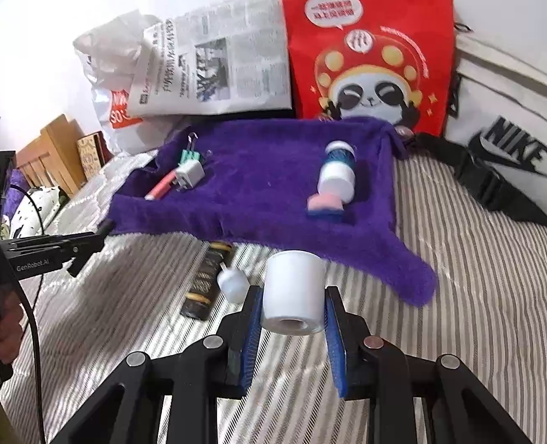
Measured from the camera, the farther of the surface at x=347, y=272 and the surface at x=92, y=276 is the surface at x=92, y=276.
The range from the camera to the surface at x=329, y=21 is 10.1 inches.
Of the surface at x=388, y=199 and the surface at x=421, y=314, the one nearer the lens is the surface at x=421, y=314.
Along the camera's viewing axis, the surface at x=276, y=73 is 12.9 inches out.
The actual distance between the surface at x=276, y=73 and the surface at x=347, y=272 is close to 11.5 inches.
